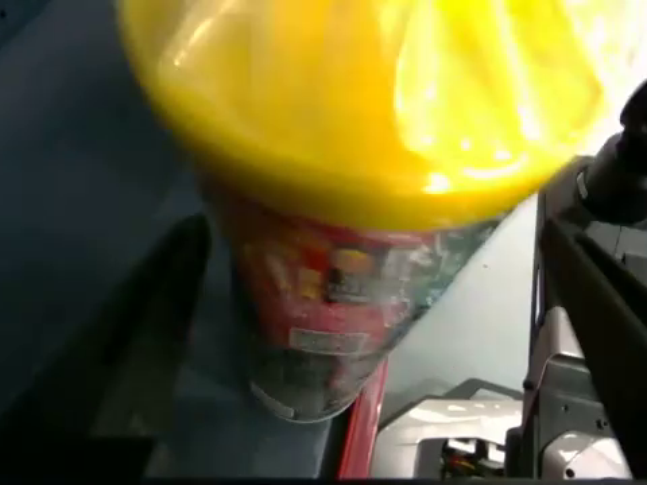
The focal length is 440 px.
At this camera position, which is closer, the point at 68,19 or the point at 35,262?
the point at 35,262

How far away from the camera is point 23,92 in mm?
288

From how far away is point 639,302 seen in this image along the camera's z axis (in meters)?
0.089

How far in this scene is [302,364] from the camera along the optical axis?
125 millimetres

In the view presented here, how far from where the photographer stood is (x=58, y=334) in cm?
21.8

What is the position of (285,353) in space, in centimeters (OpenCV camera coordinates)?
(-1.0, 3.1, 12.2)

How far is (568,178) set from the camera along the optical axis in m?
0.486

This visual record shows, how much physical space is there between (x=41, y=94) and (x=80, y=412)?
285 mm

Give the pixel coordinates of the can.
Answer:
(345, 282)

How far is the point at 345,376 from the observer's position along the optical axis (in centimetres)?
13.4

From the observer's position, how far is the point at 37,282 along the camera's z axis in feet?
0.750

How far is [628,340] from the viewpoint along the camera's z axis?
86 mm

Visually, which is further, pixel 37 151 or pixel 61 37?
pixel 61 37

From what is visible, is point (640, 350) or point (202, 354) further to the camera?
point (202, 354)

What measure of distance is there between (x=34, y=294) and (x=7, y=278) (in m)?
0.017

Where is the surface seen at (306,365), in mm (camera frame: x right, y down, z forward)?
(-5, 35, 125)

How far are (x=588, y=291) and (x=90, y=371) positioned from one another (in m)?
0.106

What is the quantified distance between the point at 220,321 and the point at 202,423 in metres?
0.050
